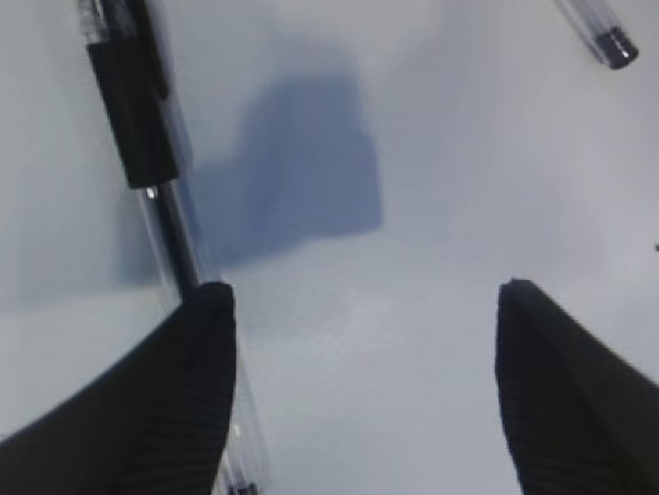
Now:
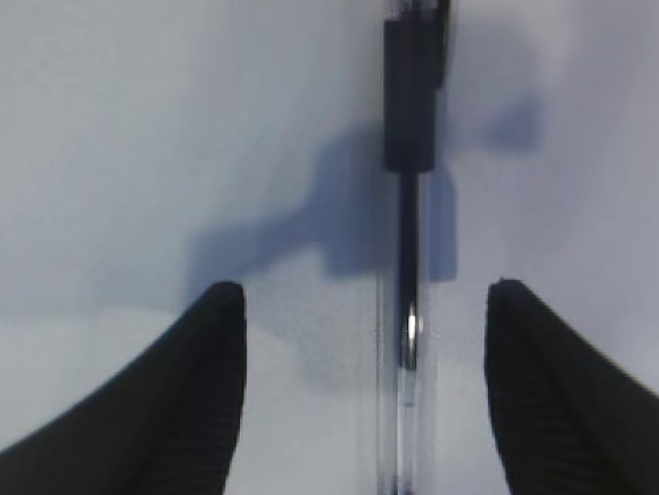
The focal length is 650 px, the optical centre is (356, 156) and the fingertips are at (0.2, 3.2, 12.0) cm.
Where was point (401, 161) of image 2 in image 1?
[142, 176]
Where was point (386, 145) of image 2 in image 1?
[124, 165]
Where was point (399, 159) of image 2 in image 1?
[140, 176]
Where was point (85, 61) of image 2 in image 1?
out of view
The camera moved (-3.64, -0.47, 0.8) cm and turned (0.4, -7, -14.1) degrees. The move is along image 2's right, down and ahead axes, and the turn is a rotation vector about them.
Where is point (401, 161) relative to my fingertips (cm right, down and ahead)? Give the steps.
Same point in image 1: (142, 176)
Lens distortion: small
Corrected for the turn = (142, 176) rotated by (-0.4, 7, 14.1) degrees = (227, 138)
Parallax in x = 227 − 401 = -174 px
Pixels from centre = 227 − 356 = -129 px
Depth = (focal length × move right − pixels from centre × move ahead) / parallax = (650 × (-3.64) − (-129) × 0.8) / (-174) = (-2366 − (-103.2)) / (-174) = -2262.8 / (-174) = 13.0 cm
Right of the camera = (x − centre x) × depth / focal length = (401 − 356) × 13.0 / 650 = 0.9 cm
Down from the camera = (y − centre y) × depth / focal length = (161 − 156) × 13.0 / 650 = 0.1 cm
From the fingertips = (right, down, depth) − fingertips = (0.9, 0.1, 13.0) − (0.2, 3.2, 12.0) = (0.7, -3.1, 1.0) cm
Would closing now pinch that exact spot? no
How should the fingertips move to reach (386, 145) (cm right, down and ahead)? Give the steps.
Same point in image 1: (124, 165)
Lens distortion: small
Corrected for the turn = (124, 165) rotated by (-0.4, 7, 14.1) degrees = (214, 124)
Parallax in x = 214 − 386 = -172 px
Pixels from centre = 214 − 356 = -142 px
Depth = (focal length × move right − pixels from centre × move ahead) / parallax = (650 × (-3.64) − (-142) × 0.8) / (-172) = (-2366 − (-113.6)) / (-172) = -2252.4 / (-172) = 13.1 cm
Right of the camera = (x − centre x) × depth / focal length = (386 − 356) × 13.1 / 650 = 0.6 cm
Down from the camera = (y − centre y) × depth / focal length = (145 − 156) × 13.1 / 650 = -0.2 cm
From the fingertips = (right, down, depth) − fingertips = (0.6, -0.2, 13.1) − (0.2, 3.2, 12.0) = (0.4, -3.4, 1.1) cm
Would closing now pinch that exact spot? no
